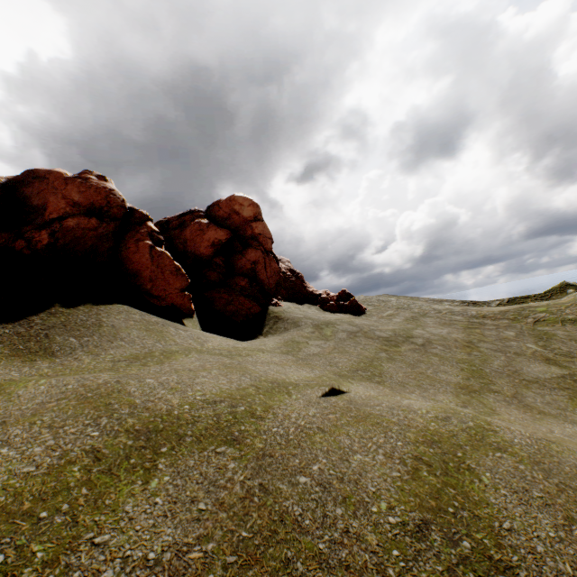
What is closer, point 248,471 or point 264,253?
point 248,471

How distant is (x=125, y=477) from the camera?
3.32 metres

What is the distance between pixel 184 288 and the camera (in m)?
12.0

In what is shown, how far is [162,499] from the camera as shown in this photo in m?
3.17

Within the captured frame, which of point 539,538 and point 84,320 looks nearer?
point 539,538

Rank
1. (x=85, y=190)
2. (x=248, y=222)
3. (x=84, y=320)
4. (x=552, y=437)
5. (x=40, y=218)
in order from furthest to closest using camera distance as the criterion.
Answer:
(x=248, y=222) > (x=85, y=190) > (x=40, y=218) > (x=84, y=320) > (x=552, y=437)

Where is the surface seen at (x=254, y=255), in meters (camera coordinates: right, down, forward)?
(-2.28, -2.22, 19.47)

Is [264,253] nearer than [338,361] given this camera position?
No

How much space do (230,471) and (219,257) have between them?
16.3 meters

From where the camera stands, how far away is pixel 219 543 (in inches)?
110

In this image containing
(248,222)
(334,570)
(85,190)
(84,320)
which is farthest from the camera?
(248,222)

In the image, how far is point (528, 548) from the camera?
324cm

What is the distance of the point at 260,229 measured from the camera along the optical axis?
20.3m

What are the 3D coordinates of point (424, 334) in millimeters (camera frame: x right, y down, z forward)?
(7253, 2482, 15422)

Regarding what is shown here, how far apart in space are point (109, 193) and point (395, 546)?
12.9 meters

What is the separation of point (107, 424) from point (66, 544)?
63.5 inches

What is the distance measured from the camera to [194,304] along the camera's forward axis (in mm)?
13805

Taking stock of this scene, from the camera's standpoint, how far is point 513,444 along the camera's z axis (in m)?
5.15

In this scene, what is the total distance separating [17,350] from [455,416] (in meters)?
9.36

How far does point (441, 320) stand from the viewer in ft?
60.6

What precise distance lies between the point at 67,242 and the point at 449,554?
12.1 m

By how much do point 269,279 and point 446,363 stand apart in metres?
12.3

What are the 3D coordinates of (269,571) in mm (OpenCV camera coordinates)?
(-178, 2597, 2650)
